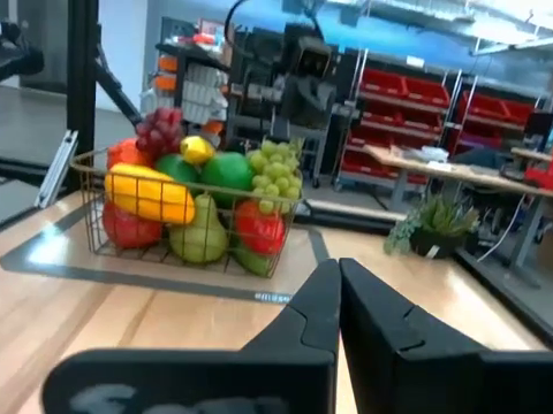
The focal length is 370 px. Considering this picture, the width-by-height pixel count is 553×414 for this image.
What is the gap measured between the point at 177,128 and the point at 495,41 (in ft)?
17.378

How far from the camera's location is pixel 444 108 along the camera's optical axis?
13.913 feet

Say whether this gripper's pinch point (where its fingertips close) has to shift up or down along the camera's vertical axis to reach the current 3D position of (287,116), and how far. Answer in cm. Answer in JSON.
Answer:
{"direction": "up", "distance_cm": 14.3}

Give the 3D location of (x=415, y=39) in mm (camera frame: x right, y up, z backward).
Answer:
(1757, 2117, -4591)

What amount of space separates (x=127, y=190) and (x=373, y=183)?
430.3 centimetres

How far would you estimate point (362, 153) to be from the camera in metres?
4.416

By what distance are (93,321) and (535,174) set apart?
3.013 meters

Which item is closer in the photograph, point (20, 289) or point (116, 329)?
point (116, 329)

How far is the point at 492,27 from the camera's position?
444.9 centimetres

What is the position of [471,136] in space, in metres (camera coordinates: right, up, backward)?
(2.406, 0.872, -4.428)

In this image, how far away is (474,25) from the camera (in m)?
4.478

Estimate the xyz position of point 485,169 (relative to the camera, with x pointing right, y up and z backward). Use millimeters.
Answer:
(1716, 307, -2941)

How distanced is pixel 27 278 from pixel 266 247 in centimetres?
27.1

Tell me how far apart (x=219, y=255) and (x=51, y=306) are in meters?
0.199

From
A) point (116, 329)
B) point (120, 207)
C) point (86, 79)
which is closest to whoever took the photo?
point (116, 329)

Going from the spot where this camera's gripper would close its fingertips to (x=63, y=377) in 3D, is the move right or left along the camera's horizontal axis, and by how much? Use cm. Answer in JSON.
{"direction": "left", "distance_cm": 3.8}

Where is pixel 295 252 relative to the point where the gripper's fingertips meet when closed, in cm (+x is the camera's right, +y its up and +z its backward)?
(1.5, -5.5, -50.0)

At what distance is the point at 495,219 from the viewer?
3.264 meters

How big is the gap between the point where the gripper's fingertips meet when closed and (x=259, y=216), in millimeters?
379

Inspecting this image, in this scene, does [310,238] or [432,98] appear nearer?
[310,238]

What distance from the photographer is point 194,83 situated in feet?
8.576

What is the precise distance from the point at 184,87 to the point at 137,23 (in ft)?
9.874

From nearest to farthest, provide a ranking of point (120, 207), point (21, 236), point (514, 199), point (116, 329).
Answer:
point (116, 329) < point (120, 207) < point (21, 236) < point (514, 199)

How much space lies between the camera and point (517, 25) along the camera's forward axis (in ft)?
14.481

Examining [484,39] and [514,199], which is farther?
[484,39]

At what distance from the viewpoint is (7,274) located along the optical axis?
0.425 metres

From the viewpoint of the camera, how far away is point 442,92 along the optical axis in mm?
4272
